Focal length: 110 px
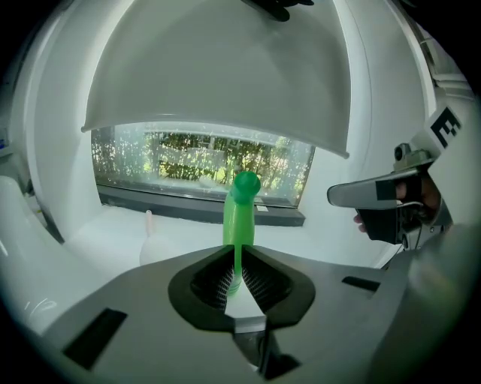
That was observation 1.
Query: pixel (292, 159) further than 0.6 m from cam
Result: Nope.
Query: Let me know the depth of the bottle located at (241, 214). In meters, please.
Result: 0.111 m.
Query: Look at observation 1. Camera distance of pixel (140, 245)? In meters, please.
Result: 0.252 m.
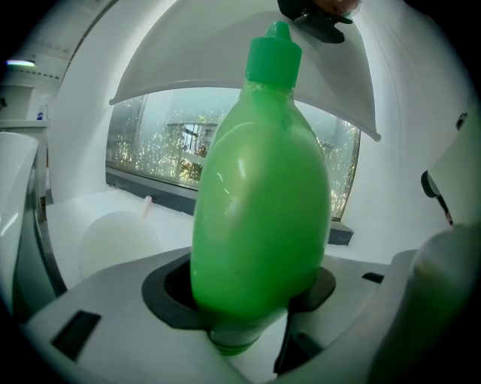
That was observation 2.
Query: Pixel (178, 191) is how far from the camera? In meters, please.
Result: 0.301 m.
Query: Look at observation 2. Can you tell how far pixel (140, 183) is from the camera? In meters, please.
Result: 0.299 m.
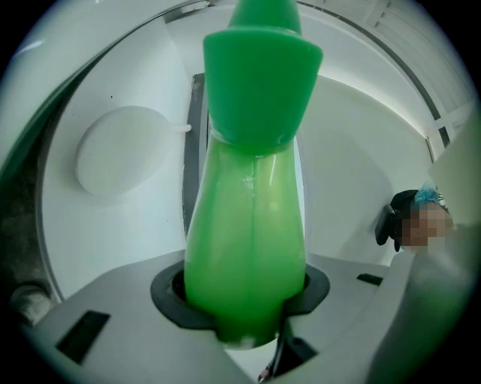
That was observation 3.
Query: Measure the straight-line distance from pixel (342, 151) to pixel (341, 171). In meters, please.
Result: 0.064 m.
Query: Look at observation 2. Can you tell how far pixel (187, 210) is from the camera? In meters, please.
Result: 0.278 m.
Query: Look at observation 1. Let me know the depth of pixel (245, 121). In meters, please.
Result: 0.205 m.
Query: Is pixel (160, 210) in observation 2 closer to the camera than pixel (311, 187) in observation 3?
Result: Nope.
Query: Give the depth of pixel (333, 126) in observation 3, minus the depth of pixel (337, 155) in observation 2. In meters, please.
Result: -0.061 m.
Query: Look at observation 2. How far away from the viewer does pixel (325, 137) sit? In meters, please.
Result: 0.303 m.
